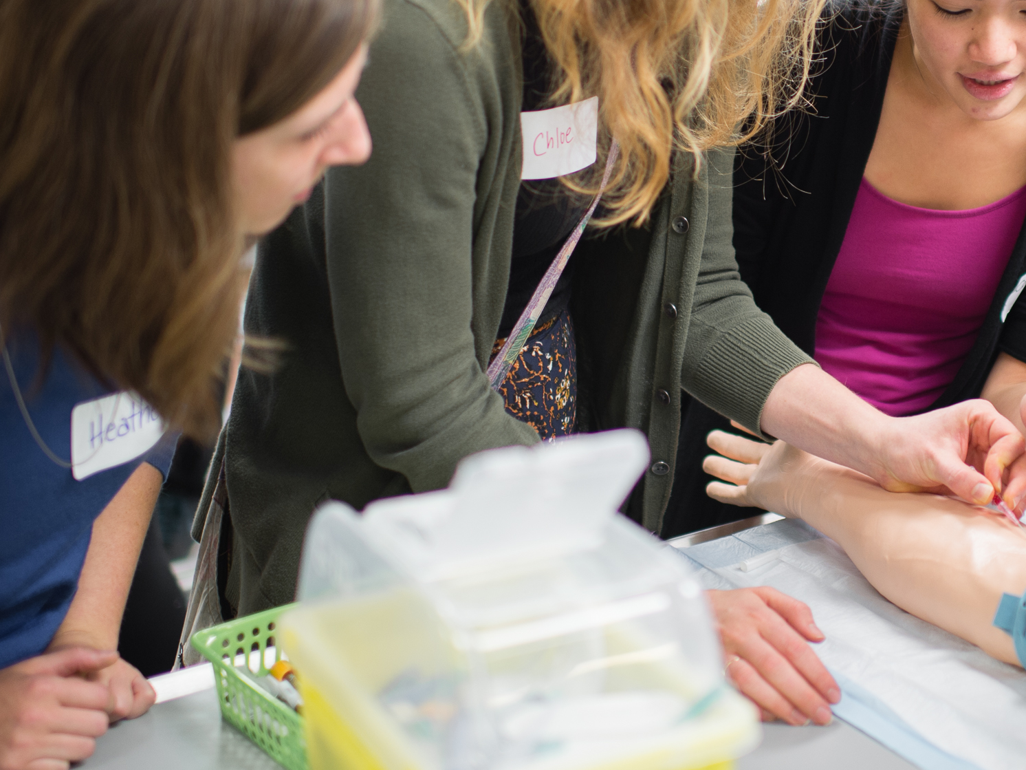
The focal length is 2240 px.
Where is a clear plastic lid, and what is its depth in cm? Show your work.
Pixel: (516, 612)
Opposite edges: (302, 579), (718, 645)
Span in pixels = √((718 − 302)² + (645 − 579)²) = 421 px
True span ≈ 21.8 cm
Depth = focal length × true span ÷ span in pixels = 2240 × 21.8 ÷ 421 = 116.0 cm
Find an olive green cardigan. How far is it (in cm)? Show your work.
Pixel: (444, 292)
Opposite edges: (227, 497), (729, 157)
Span in pixels = √((729 − 227)² + (497 − 157)²) = 606 px
True span ≈ 42.4 cm
Depth = focal length × true span ÷ span in pixels = 2240 × 42.4 ÷ 606 = 156.7 cm
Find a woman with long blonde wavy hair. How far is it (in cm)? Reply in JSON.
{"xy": [591, 105], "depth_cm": 160.7}
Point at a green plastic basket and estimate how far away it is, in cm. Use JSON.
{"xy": [246, 695], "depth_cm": 143.4}
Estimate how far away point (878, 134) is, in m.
2.006
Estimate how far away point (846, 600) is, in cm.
164.5
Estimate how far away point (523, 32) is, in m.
1.545
